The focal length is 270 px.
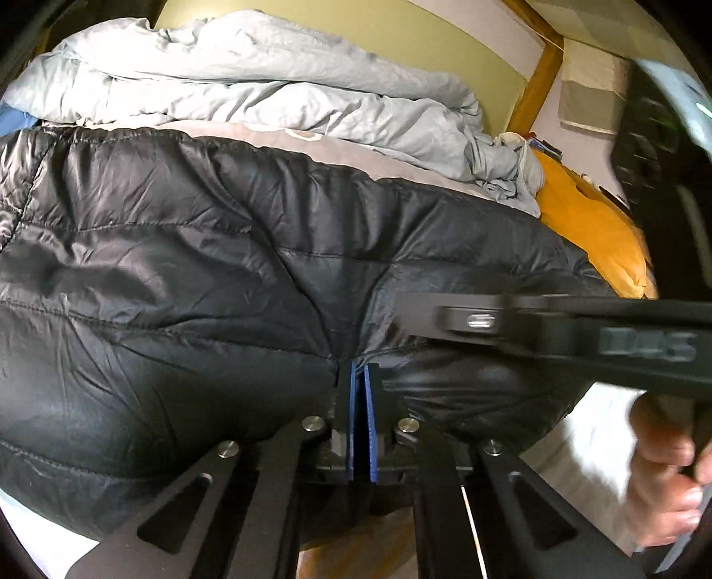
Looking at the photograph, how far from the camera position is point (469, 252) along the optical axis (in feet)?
0.54

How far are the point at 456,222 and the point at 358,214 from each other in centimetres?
6.8

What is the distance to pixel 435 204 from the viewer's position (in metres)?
0.16

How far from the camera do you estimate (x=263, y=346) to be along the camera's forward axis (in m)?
0.10

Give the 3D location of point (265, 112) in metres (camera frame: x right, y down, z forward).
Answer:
(-0.170, -0.356, 0.411)

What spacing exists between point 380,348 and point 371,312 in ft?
0.06

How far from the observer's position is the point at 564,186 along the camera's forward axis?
0.64m

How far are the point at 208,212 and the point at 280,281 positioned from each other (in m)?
0.04

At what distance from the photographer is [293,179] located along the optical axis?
11.9 centimetres

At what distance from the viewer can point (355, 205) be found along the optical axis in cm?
13.4

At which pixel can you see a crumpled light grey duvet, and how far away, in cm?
(266,89), 39.3 cm

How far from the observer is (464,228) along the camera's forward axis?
0.533 ft

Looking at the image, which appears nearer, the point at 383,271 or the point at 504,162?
the point at 383,271

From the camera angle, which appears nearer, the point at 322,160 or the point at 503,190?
the point at 322,160

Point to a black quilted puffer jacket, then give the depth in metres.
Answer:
[187, 267], 0.089 metres

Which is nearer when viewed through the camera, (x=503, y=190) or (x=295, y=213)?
(x=295, y=213)

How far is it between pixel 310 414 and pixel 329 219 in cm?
8.6

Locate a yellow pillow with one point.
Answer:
(587, 232)

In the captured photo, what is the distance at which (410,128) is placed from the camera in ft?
1.72

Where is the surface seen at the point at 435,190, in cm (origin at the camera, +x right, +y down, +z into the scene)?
(5.2, -7.1, 16.3)
